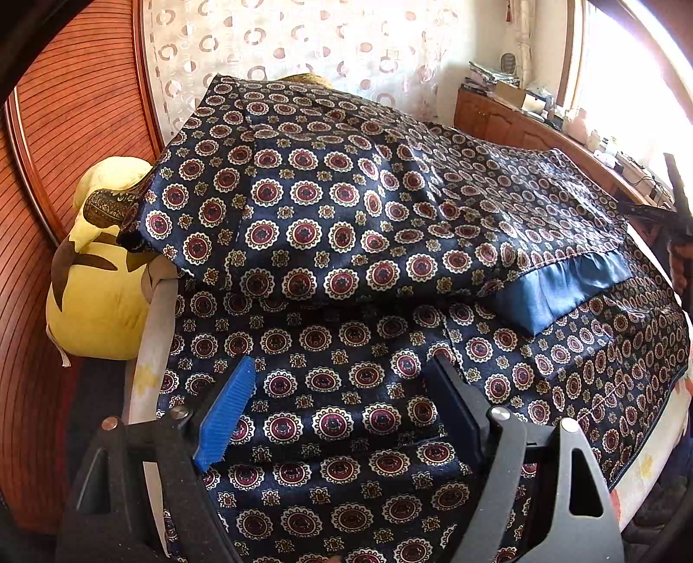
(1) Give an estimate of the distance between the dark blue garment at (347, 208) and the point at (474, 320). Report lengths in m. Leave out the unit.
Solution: 0.085
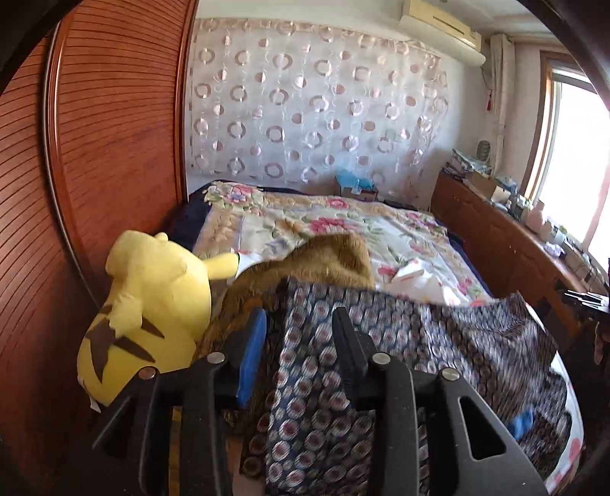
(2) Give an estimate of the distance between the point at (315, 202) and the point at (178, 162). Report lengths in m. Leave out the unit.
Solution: 0.692
